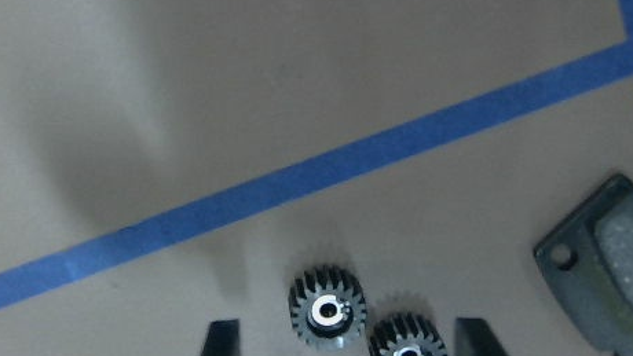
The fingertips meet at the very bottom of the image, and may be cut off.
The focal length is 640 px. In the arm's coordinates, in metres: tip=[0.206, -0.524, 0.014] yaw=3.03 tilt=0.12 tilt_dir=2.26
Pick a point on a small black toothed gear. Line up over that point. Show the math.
Small black toothed gear: at (328, 304)
Going straight down, the gripper lands at: (334, 312)
Offset right in the picture ≈ -0.002 m
Offset up in the picture ≈ 0.003 m
Picture right, in the arm's axes = (cos(yaw), sin(yaw)) = (cos(3.03), sin(3.03)) = (-0.994, 0.111)
Picture up, in the arm's axes = (-sin(yaw), cos(yaw)) = (-0.111, -0.994)
Move = offset right × picture right + offset up × picture up = -0.002 × (-0.994, 0.111) + 0.003 × (-0.111, -0.994) = (0.002, -0.003) m
New position = tip + move = (0.206, -0.524) + (0.002, -0.003) = (0.208, -0.527) m
Distance to move = √(0.002² + (-0.003)²) = 0.004 m
Lined up to begin with (within 0.02 m)? 0.004 < 0.02, so yes
